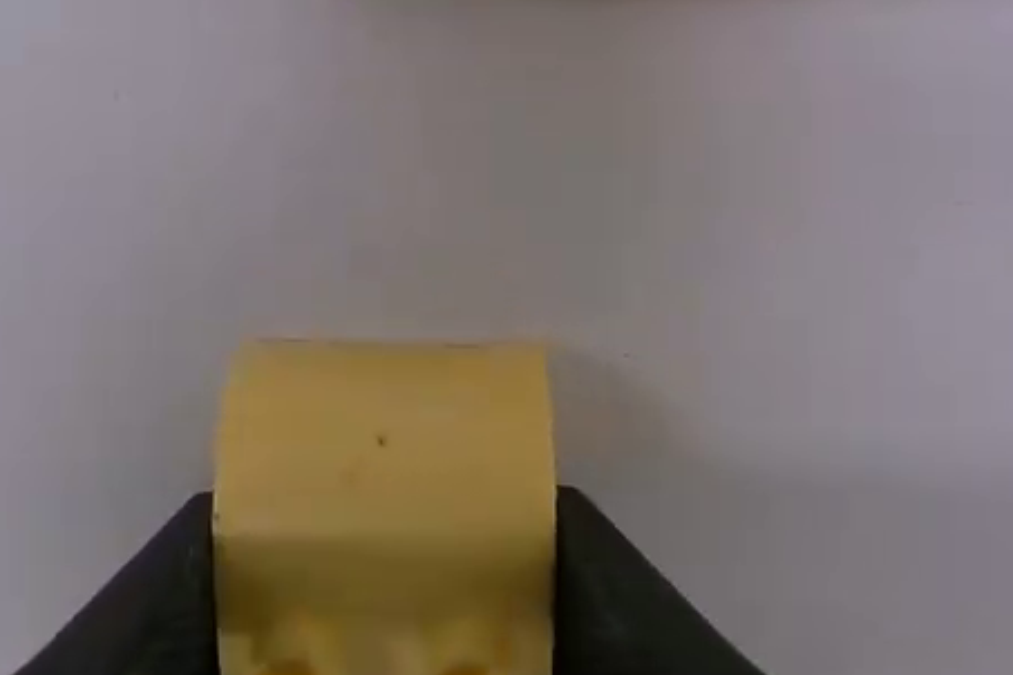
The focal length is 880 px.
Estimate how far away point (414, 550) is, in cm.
7.9
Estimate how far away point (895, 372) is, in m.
0.092
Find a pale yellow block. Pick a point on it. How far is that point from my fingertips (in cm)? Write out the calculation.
Where the fingertips would meet: pixel (391, 539), depth ≈ 9.5 cm
Pale yellow block: pixel (385, 488), depth ≈ 8.0 cm
Forward = object depth - fingertip depth = 8.0 - 9.5 = -1.5 cm
Right of the fingertips ≈ -0.1 cm
Down from the fingertips ≈ -1.0 cm
Total distance = sqrt(forward^2 + right^2 + down^2) = sqrt((-1.5)^2 + (-0.1)^2 + (-1.0)^2) = 1.8 cm
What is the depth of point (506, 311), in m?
0.092
